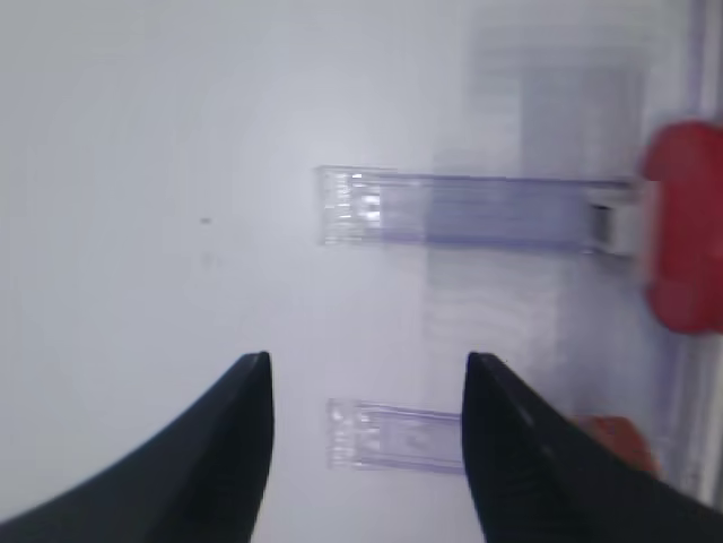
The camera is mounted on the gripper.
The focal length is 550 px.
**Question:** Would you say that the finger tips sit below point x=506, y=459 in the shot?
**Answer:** No.

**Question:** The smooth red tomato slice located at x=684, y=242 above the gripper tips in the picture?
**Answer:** Yes.

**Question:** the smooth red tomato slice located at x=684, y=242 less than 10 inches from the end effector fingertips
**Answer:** Yes.

